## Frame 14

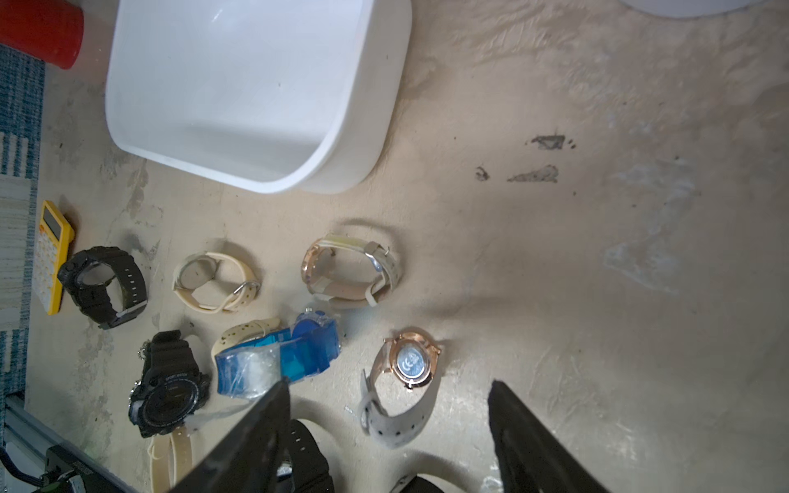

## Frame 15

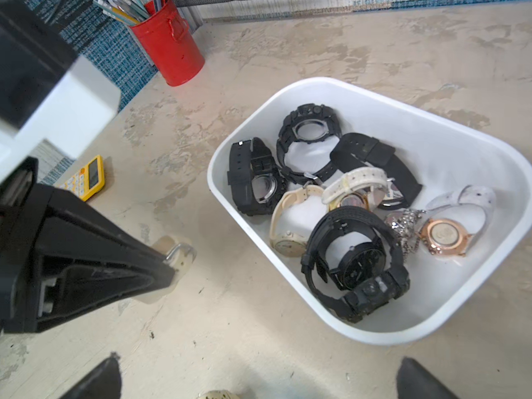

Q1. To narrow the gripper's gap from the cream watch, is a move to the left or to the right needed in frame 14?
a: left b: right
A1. a

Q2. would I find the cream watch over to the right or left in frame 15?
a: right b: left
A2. a

